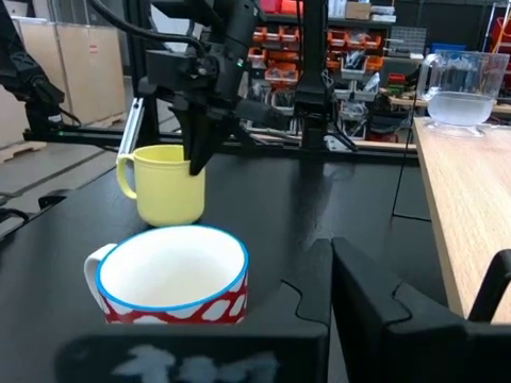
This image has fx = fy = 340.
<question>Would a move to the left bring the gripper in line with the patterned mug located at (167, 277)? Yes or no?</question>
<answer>Yes.</answer>
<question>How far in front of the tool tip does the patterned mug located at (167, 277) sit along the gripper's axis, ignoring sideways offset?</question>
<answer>3.8 in forward.</answer>
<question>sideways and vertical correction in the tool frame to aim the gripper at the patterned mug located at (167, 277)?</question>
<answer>3.8 in left / 3.0 in down.</answer>
